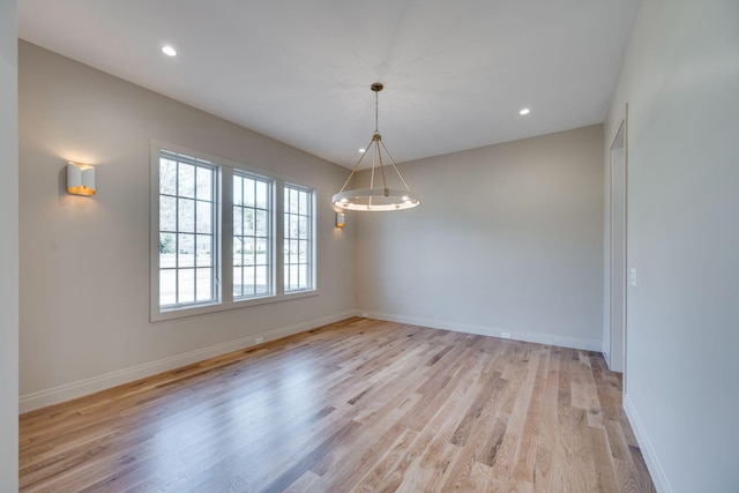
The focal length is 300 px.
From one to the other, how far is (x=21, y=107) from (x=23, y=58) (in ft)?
1.40

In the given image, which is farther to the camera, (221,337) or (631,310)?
(221,337)

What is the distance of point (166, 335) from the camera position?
137 inches

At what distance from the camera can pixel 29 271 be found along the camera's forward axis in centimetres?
258

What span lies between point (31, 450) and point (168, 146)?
9.64 ft

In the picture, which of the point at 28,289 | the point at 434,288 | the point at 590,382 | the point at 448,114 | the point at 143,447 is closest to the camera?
the point at 143,447

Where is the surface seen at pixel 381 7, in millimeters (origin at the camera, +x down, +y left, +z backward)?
(-1741, -88, -2189)

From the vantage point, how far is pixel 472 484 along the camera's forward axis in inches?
70.7

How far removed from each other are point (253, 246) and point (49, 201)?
2.21m

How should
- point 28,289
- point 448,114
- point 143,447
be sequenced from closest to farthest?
point 143,447 → point 28,289 → point 448,114

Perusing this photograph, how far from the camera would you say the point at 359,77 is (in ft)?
10.1

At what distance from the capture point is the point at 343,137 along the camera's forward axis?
4.66 metres

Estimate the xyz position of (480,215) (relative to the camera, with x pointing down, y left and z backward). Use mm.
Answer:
(-523, -1871, -5047)

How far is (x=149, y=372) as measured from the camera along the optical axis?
10.9 feet

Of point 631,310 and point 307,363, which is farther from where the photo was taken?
point 307,363

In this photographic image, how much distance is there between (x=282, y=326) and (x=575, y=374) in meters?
4.02

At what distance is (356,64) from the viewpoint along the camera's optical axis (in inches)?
112

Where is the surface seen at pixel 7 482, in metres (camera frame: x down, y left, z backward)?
(0.96, 1.48, -1.23)

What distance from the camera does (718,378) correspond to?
115 cm

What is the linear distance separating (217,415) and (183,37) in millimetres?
3176

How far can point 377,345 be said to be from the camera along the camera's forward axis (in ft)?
14.6

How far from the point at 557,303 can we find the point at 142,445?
4959 mm

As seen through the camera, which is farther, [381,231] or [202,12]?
[381,231]
